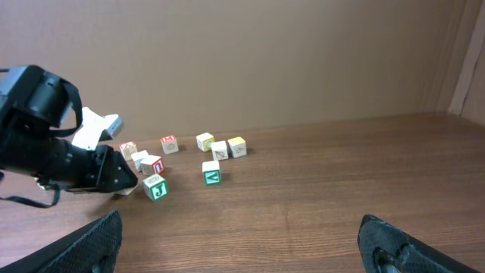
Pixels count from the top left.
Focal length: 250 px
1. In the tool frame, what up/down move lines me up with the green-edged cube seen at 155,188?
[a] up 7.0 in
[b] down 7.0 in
[b]
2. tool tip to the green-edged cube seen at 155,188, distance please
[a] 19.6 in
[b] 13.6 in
[b]
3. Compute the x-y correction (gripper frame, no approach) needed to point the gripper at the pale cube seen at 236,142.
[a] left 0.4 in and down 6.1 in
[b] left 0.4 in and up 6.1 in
[a]
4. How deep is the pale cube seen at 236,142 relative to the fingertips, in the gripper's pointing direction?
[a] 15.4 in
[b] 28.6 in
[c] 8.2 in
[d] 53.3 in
[a]
